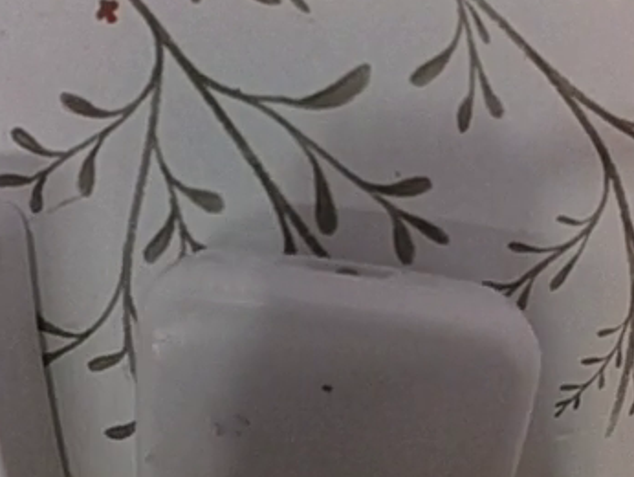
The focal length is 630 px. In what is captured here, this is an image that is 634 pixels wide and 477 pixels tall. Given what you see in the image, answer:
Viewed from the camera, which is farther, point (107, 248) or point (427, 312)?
point (107, 248)

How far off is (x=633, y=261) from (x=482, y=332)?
3.2cm

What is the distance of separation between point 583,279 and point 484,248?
0.053 ft

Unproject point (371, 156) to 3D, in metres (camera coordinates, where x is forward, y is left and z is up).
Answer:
(0.088, -0.008, 0.012)

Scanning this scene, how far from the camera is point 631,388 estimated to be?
0.296 feet

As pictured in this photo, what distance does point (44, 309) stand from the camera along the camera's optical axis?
9.8 cm

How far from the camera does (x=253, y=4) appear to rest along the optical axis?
0.281 ft

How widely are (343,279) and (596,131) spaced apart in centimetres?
4.3

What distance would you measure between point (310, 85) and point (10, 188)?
52 millimetres

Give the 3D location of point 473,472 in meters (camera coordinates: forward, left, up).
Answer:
(0.076, -0.020, -0.031)

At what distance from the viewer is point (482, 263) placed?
8.9cm

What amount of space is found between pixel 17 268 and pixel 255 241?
0.038 metres

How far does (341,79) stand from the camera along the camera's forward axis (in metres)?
0.086

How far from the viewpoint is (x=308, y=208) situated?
9.0 centimetres

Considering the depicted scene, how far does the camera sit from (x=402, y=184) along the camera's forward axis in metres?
0.088

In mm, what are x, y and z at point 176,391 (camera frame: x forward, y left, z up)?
(77, 18, -19)

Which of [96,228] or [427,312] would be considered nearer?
[427,312]

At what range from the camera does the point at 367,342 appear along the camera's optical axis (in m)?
0.074

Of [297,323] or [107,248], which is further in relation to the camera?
[107,248]

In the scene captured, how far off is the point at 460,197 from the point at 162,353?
4.6 centimetres

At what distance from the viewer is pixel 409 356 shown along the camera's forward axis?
2.91 inches
